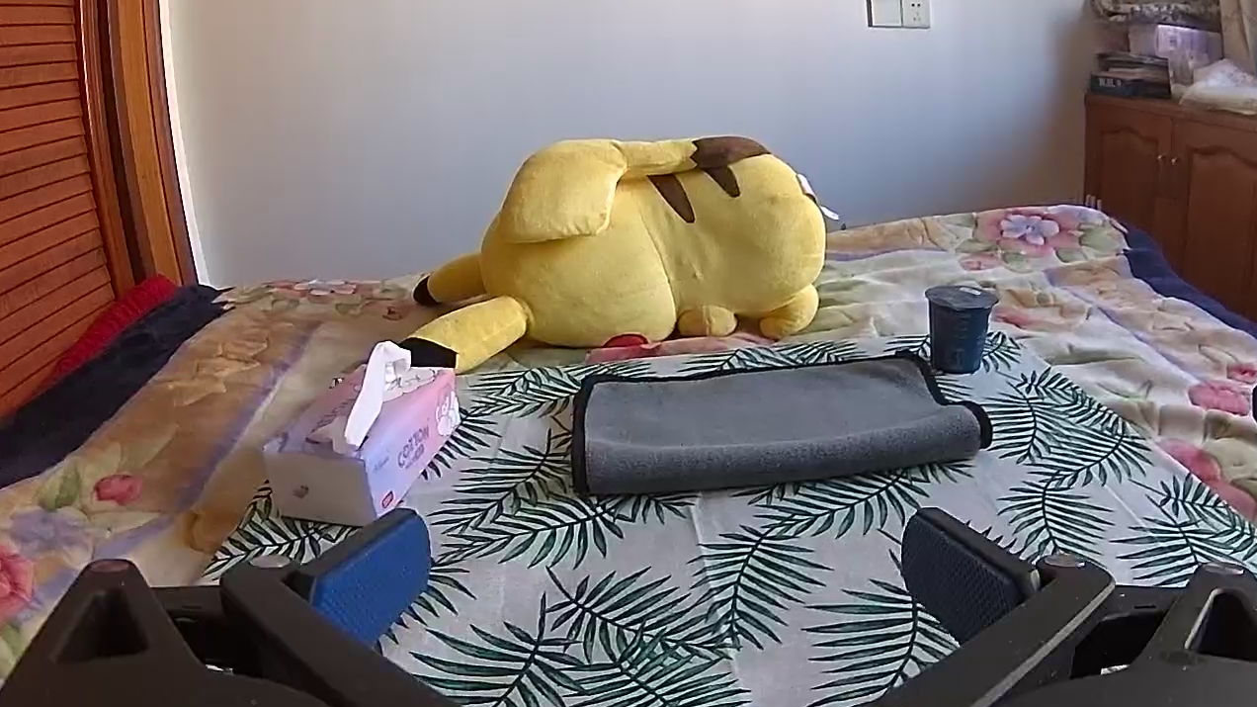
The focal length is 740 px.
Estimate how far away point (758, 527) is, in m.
0.439
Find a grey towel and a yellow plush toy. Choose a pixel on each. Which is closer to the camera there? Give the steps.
Grey towel: at (768, 424), depth ≈ 54.3 cm
Yellow plush toy: at (653, 258), depth ≈ 78.4 cm
Depths: 54.3 < 78.4
Answer: grey towel
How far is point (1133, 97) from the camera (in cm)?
157.2
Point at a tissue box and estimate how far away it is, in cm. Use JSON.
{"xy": [367, 445], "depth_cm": 44.4}
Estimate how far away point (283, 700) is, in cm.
5.9
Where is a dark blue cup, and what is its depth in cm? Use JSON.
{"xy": [958, 327], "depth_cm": 62.0}
